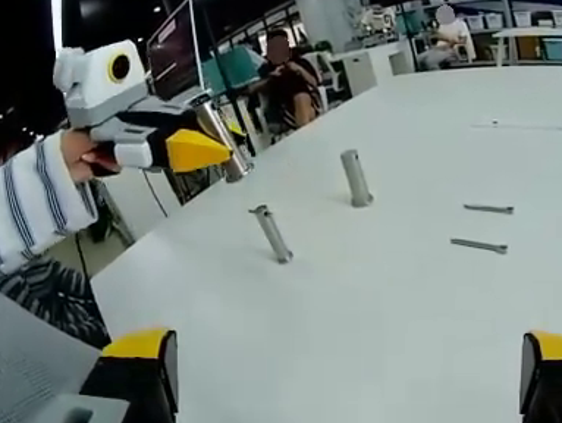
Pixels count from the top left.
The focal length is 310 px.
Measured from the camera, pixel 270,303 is 10.7 in away.
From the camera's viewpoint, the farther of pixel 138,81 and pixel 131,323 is pixel 131,323.
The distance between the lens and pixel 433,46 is 133.4 in.
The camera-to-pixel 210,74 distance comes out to 74.8 in.
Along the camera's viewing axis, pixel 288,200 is 17.5 in out.
